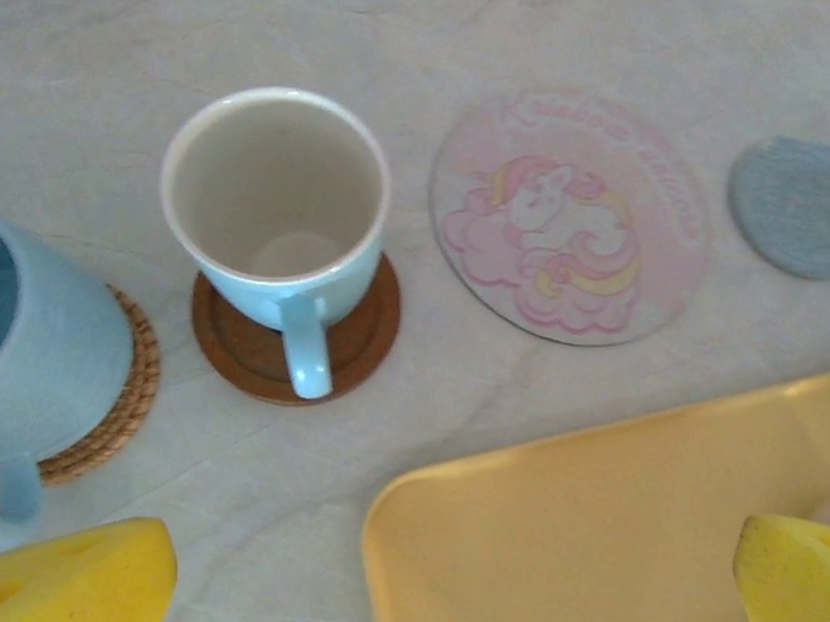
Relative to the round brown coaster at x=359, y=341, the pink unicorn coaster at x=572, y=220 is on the right in the image.
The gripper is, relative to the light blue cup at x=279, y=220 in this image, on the right.
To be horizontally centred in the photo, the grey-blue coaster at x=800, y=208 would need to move left.
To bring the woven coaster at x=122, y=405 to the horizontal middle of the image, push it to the right.
